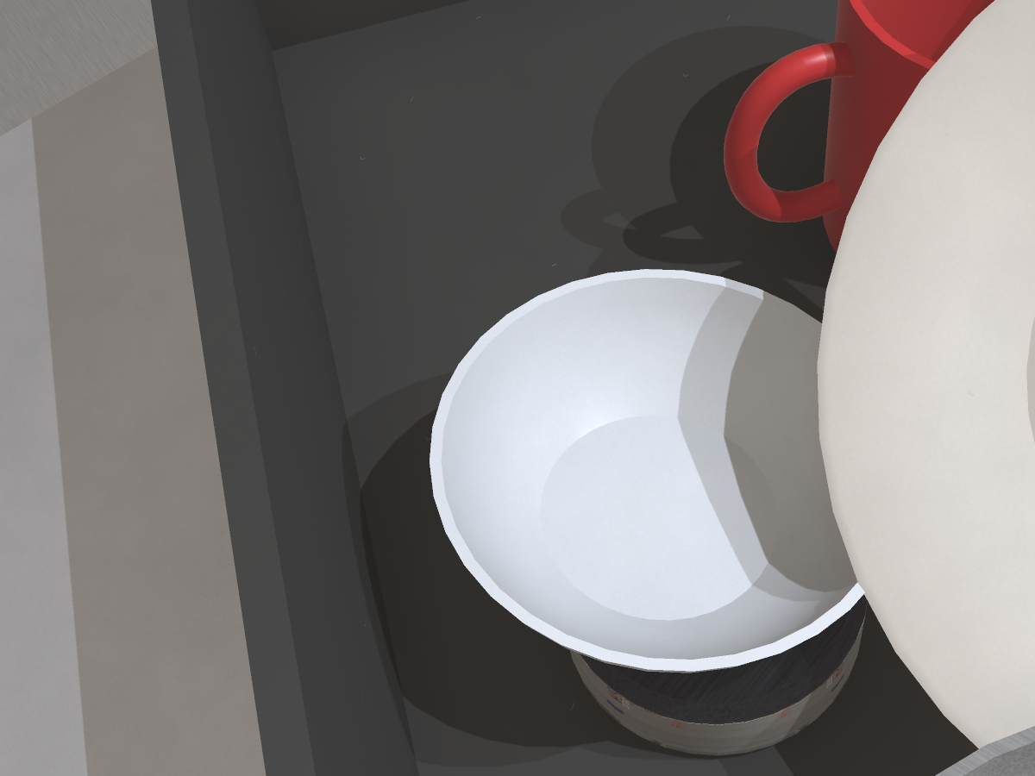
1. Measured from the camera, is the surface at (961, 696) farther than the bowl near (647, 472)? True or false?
False
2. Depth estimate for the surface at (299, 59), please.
59.0 cm
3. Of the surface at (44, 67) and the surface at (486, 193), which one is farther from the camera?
The surface at (44, 67)
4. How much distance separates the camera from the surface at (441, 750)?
44.4 cm
